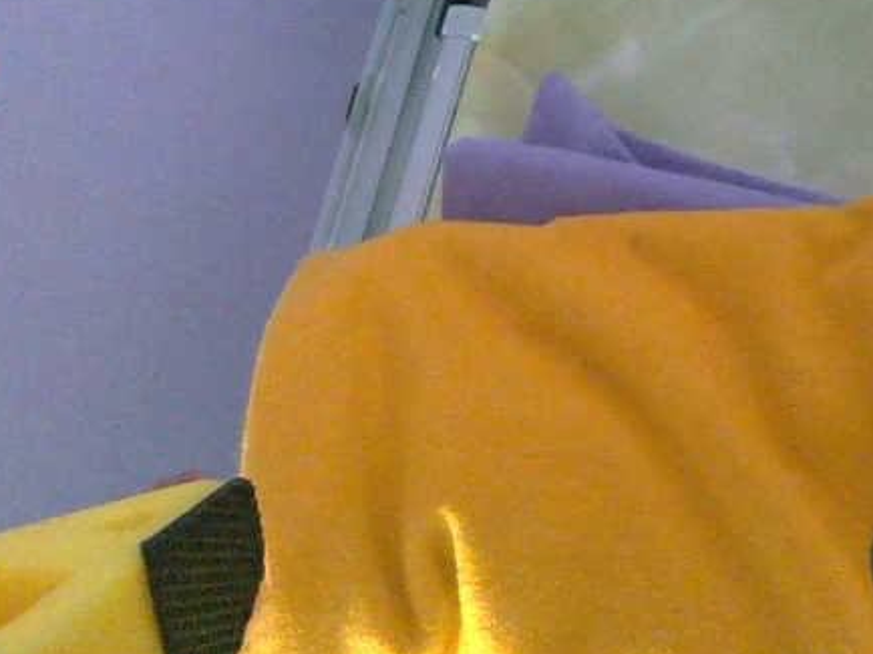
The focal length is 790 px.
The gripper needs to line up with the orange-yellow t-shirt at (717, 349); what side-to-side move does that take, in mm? From here, 25 millimeters to the right.
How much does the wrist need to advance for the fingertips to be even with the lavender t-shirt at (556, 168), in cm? Still 8.9 centimeters.
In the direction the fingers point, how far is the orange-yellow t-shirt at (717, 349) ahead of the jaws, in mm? That'd be 37 millimeters.
